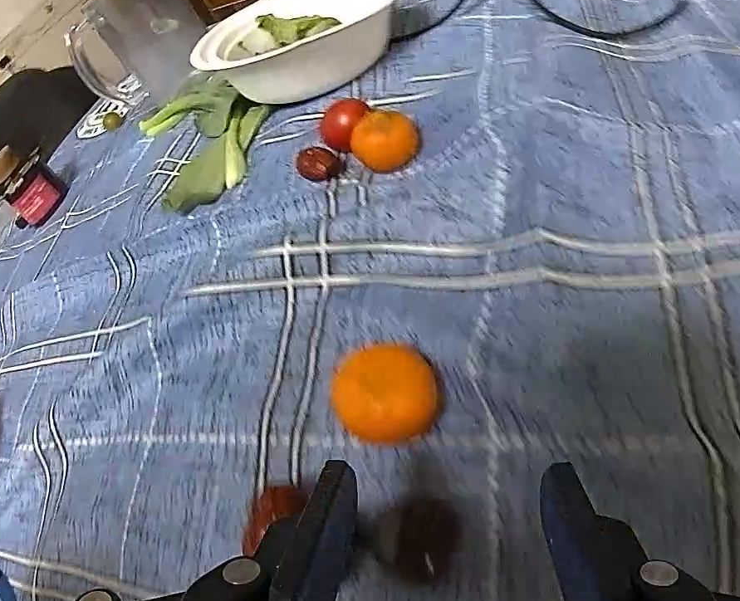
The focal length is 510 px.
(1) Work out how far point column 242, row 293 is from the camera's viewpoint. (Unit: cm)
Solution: 22.2 centimetres
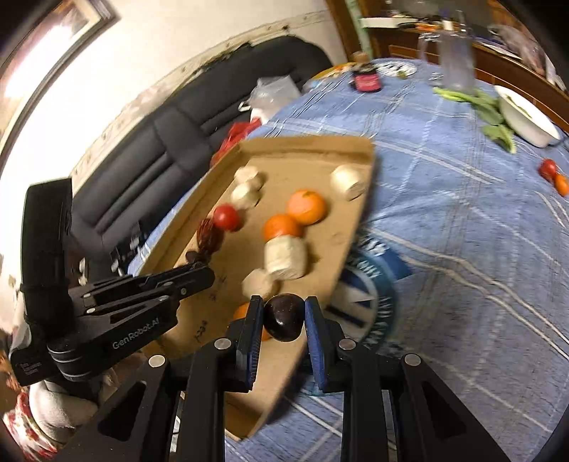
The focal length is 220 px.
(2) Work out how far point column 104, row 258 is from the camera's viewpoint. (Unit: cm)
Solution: 93.9 centimetres
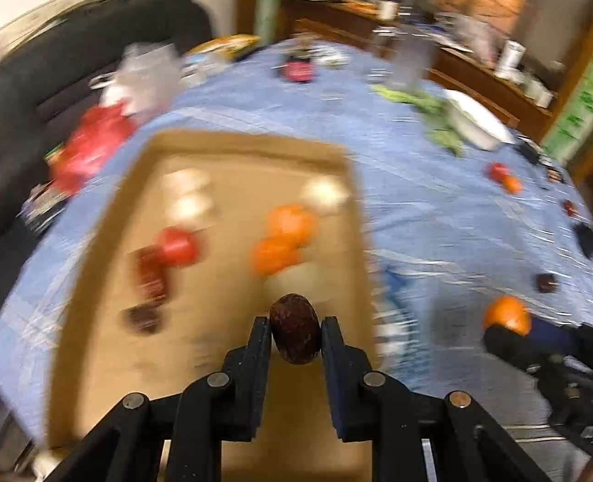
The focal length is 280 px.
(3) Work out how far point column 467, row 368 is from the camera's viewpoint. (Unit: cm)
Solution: 19.9 centimetres
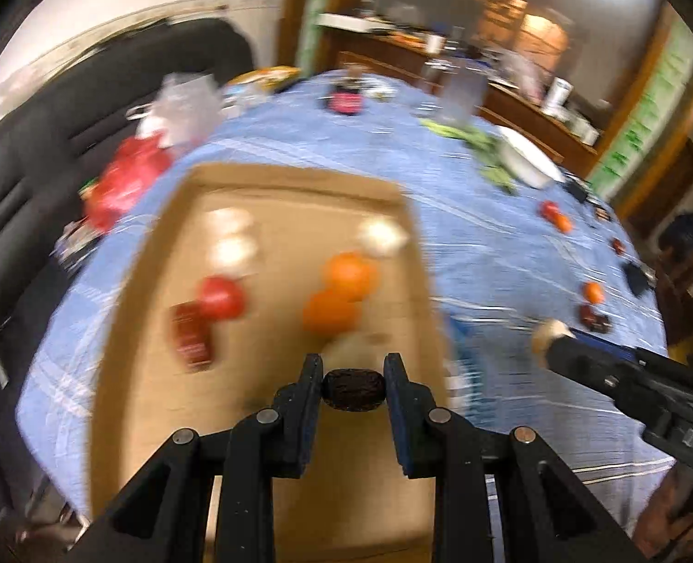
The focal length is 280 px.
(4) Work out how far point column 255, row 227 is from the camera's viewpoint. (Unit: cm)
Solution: 23.3 centimetres
